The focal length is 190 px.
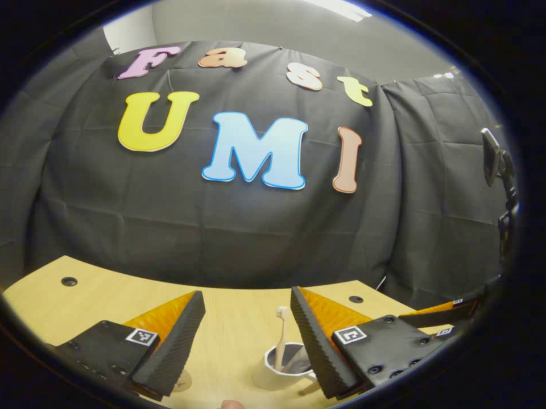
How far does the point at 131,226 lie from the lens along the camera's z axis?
0.570m

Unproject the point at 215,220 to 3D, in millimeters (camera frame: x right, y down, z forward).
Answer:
(-223, 72, 677)

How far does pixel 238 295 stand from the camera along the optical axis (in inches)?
21.46

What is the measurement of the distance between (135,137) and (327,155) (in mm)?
861

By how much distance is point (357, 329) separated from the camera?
0.213 feet

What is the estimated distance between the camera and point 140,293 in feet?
1.234

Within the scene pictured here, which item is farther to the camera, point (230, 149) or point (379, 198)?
point (379, 198)

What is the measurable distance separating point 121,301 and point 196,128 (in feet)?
2.532

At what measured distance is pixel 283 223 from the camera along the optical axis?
2.448 feet

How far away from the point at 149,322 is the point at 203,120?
2.643 ft

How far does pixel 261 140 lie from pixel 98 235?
86.9 centimetres

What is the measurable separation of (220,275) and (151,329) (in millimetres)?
686

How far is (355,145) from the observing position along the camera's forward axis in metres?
0.823

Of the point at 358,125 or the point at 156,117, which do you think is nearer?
the point at 156,117

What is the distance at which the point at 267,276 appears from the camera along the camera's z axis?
74.1 centimetres

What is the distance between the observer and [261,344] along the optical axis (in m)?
0.300

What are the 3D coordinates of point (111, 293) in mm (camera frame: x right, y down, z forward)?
(-454, 299, 302)

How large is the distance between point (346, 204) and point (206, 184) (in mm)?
638

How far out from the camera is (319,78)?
78.7 cm

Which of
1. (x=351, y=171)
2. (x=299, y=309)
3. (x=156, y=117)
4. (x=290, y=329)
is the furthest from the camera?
(x=351, y=171)

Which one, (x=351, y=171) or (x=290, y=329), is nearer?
(x=290, y=329)

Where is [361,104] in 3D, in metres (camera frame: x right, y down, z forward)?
(0.563, -0.683, 0.851)

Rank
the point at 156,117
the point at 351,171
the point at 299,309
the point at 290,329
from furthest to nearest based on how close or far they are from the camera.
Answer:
the point at 351,171, the point at 156,117, the point at 290,329, the point at 299,309
